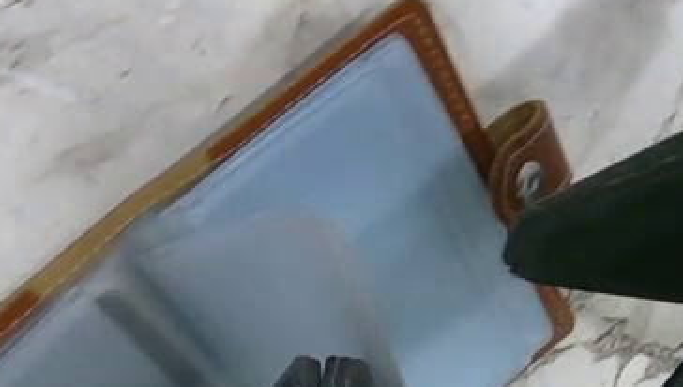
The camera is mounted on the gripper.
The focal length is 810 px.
From where this photo was taken, how far away is pixel x=531, y=128?
[A] 0.191 metres
[B] 0.130 metres
A

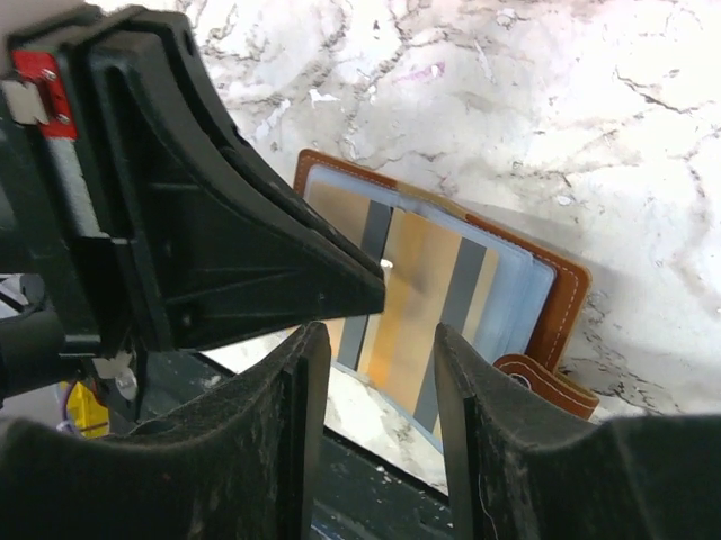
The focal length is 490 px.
From where this photo was taken, how far away is pixel x=291, y=105?
[A] 0.258 metres
[B] 0.536 metres
A

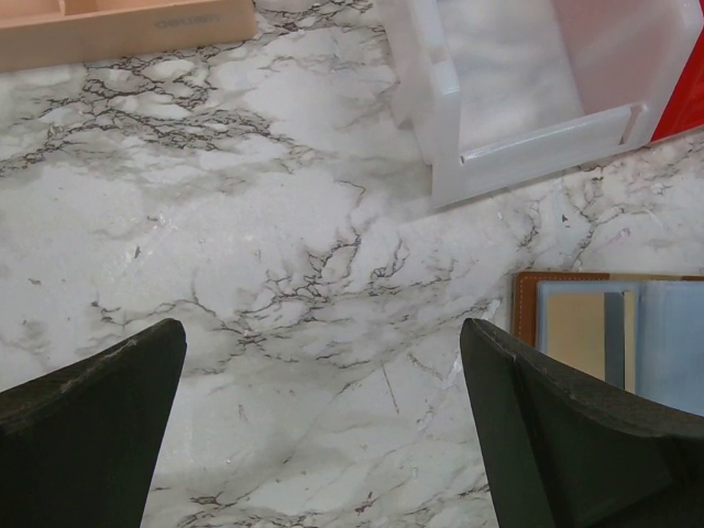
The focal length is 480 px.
From where this photo was taken, how far away is pixel x=296, y=112?
[A] 0.995 metres
[B] 1.937 metres
[C] 0.511 metres
[D] 0.263 metres
D

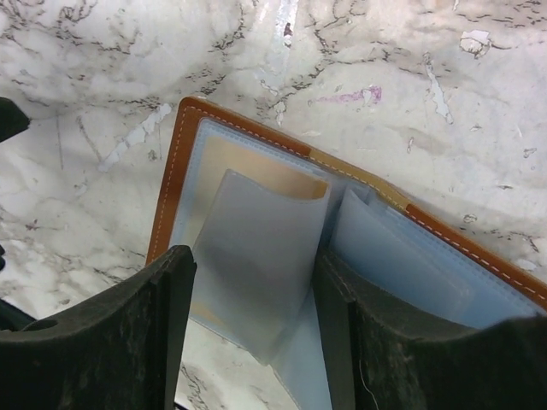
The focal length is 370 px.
From where this photo was taken, how far away is pixel x=298, y=53?
[A] 0.285 metres
[B] 0.135 metres
B

